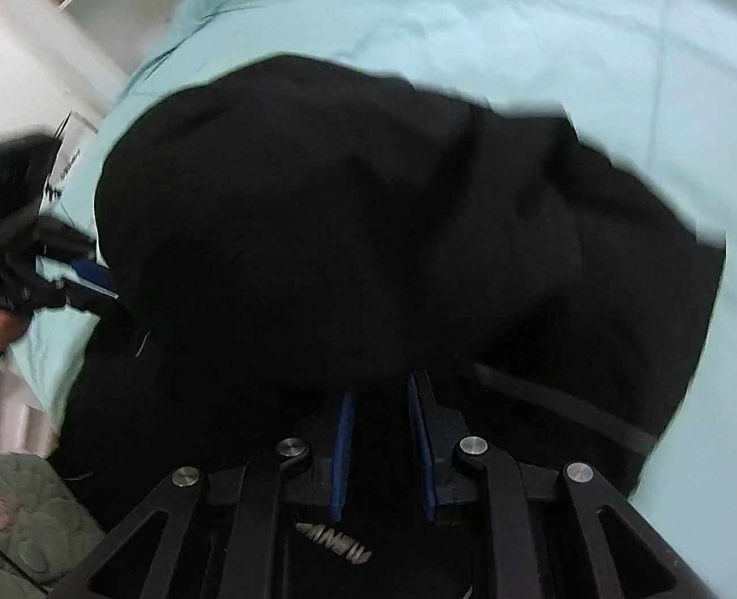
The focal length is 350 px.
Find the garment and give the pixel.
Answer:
(358, 219)

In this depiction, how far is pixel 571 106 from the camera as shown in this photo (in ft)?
0.915

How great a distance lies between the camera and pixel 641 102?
24.9cm

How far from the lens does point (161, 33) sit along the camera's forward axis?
729mm

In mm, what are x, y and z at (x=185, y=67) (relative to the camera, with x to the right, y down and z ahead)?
(-491, -606, 684)

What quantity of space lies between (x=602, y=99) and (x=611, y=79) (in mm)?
42

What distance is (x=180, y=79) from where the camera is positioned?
0.666m

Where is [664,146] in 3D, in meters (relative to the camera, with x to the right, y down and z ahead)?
(0.295, -0.152, 0.231)

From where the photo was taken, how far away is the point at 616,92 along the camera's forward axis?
0.264m

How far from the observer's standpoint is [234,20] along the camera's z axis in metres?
0.725

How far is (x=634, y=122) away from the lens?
0.817 feet

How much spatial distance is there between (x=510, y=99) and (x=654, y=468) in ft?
1.224

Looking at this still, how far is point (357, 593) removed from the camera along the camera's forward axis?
0.609 ft

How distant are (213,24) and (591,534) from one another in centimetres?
121.0
